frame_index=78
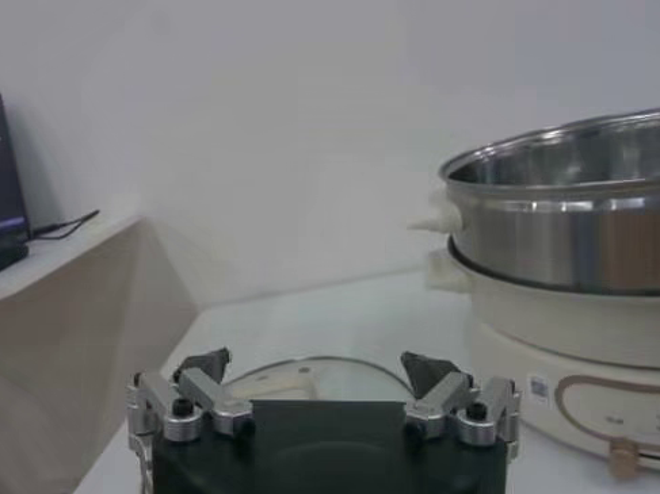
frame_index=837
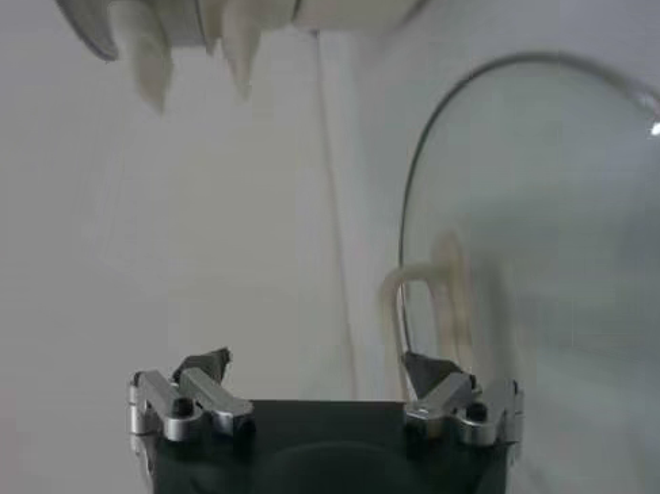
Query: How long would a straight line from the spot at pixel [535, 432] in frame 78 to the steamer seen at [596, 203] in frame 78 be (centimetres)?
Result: Looks like 22.5 cm.
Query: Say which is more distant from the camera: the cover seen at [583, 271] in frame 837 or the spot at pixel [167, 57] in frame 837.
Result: The spot at pixel [167, 57] in frame 837 is the farther one.
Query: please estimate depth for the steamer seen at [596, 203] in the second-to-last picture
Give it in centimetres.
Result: Maybe 28.3 cm.
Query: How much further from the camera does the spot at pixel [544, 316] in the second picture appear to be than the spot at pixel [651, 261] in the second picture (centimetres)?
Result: Roughly 6.1 cm farther from the camera.
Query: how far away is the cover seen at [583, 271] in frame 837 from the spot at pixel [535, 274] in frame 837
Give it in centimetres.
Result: Straight line: 3.0 cm.
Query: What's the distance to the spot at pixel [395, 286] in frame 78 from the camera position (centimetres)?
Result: It's roughly 73.3 cm from the lens.
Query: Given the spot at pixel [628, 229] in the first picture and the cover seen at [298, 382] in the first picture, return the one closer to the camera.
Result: Should be the spot at pixel [628, 229] in the first picture.
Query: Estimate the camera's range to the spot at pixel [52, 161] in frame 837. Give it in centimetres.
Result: 57.1 cm.
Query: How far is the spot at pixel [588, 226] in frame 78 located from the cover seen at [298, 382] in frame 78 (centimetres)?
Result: That's roughly 37.0 cm.
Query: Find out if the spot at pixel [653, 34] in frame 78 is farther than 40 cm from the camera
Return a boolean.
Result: true
